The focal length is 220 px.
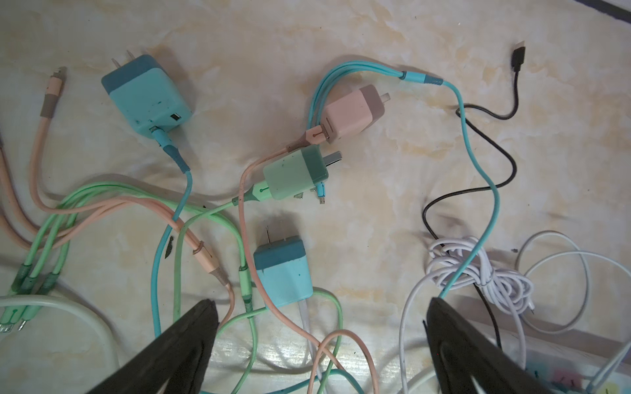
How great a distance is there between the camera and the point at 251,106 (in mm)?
205

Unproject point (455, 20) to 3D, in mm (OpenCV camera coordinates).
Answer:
(149, -171, 241)

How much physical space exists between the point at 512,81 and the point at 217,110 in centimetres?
31.8

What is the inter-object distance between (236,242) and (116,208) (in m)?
0.099

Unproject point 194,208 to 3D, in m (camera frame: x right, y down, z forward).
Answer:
(-0.106, 0.017, 0.187)

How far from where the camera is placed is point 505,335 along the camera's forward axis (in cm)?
21.3

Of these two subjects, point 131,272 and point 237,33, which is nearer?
point 131,272

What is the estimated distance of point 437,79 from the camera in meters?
0.220

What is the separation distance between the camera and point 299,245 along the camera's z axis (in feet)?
0.594

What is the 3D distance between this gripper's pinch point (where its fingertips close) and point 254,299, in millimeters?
125

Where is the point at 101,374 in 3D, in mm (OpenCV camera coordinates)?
(-175, 140, 177)

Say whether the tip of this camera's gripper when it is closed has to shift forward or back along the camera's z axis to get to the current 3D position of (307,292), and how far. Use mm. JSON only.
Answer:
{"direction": "forward", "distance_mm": 85}

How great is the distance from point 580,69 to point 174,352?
1.471ft

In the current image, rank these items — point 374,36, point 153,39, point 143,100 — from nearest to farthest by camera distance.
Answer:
point 143,100 → point 153,39 → point 374,36

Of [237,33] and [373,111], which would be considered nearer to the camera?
[373,111]

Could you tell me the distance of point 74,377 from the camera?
0.174 meters

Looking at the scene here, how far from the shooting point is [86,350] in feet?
0.579

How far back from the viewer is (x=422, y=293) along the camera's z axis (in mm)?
222

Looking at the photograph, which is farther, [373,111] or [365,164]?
[365,164]

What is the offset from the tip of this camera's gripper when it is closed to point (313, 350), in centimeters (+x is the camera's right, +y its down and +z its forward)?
(-0.5, 8.8, 10.6)

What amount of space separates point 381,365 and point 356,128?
8.29 inches

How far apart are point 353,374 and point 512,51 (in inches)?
14.39

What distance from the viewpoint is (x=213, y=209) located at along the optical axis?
187mm

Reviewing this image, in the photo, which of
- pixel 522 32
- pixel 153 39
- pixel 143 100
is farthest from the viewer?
pixel 522 32

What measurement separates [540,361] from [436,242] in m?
0.139

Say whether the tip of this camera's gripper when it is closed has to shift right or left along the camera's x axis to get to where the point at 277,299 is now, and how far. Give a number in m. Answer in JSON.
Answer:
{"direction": "left", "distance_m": 0.033}

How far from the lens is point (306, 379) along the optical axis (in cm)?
20.1
